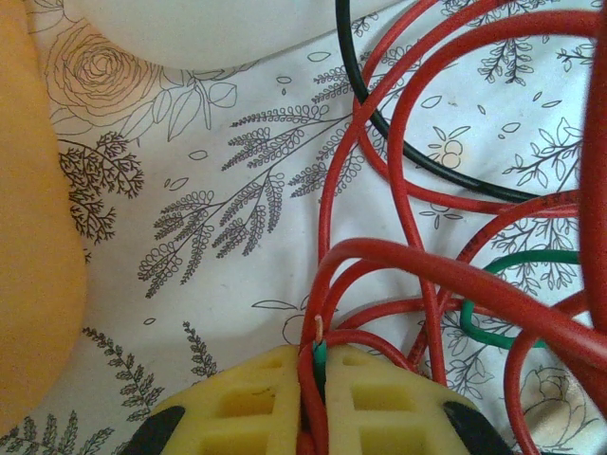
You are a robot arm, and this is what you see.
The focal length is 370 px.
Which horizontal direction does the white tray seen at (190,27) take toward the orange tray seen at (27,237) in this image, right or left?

left

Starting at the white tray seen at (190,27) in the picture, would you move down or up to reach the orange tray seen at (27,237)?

down

